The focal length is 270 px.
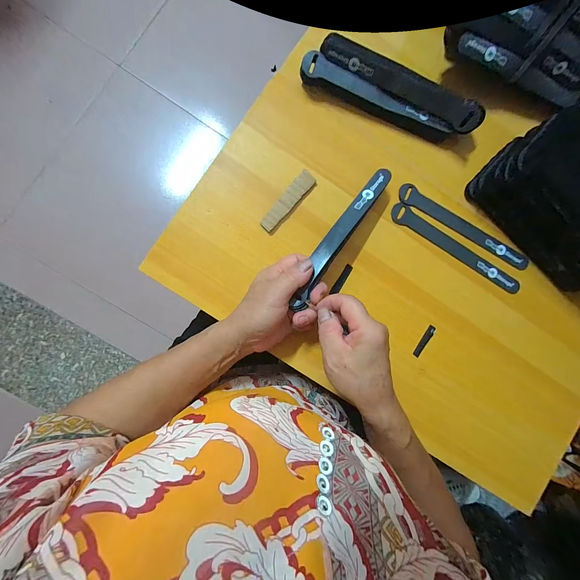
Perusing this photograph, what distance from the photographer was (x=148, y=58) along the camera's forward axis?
2.771 ft

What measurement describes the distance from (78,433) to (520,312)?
1.723 feet

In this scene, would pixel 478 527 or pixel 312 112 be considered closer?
pixel 312 112

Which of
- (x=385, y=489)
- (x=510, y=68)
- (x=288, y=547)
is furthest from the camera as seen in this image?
(x=510, y=68)

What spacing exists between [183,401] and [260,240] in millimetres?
199

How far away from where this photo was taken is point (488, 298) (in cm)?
35.6

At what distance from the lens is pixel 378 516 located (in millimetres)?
188

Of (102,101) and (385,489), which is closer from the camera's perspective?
(385,489)

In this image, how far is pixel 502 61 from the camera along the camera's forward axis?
12.38 inches

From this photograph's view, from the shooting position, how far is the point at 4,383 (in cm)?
75.8

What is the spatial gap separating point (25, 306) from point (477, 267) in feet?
3.583

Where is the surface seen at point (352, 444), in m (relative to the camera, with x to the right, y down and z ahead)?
(0.053, 0.130, 0.227)

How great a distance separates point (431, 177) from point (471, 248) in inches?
4.17

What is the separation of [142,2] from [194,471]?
1189 mm

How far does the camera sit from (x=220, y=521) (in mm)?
148

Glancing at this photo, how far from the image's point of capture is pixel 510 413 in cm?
37.1

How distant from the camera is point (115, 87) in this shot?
83.4 centimetres

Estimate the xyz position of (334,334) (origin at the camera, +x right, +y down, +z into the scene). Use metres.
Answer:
(0.041, 0.042, 0.251)

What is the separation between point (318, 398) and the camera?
0.320 metres

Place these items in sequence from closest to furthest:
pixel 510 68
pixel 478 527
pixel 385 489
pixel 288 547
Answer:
pixel 288 547 < pixel 385 489 < pixel 510 68 < pixel 478 527

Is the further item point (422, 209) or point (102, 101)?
point (102, 101)

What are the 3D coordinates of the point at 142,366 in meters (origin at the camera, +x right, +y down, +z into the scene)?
(-0.150, 0.078, 0.273)

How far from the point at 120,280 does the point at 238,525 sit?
2.879 feet
